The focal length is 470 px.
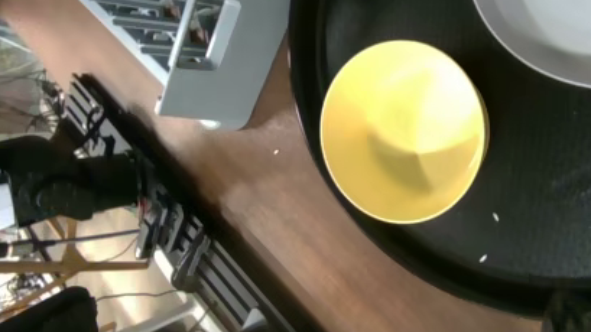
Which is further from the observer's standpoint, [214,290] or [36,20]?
[36,20]

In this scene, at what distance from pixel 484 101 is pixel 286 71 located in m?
0.184

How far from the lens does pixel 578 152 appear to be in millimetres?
278

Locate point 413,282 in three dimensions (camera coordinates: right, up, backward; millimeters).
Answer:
(94, -91, -370)

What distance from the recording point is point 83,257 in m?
2.093

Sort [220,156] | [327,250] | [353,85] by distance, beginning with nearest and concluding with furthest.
[353,85]
[327,250]
[220,156]

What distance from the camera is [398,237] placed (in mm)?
365

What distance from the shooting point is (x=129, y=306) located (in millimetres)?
2278

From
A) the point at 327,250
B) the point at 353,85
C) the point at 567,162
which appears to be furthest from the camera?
the point at 327,250

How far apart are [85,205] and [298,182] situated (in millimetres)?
229

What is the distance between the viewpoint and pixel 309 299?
44.5 centimetres

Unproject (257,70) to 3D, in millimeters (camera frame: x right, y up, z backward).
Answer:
(-34, 89, -431)

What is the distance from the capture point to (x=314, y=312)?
445 millimetres

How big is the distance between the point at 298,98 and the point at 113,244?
197.9 cm

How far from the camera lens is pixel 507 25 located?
28.4 cm

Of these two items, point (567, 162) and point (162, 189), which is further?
point (162, 189)

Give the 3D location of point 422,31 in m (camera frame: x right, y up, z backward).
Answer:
(0.093, 0.098, -0.333)

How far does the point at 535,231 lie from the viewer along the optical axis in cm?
30.1

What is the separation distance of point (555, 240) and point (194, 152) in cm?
37.2

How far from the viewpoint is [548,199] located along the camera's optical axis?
0.961ft

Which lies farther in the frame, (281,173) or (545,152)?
(281,173)

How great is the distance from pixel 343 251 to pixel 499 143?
167 millimetres

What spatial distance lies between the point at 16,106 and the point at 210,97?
8.043 ft
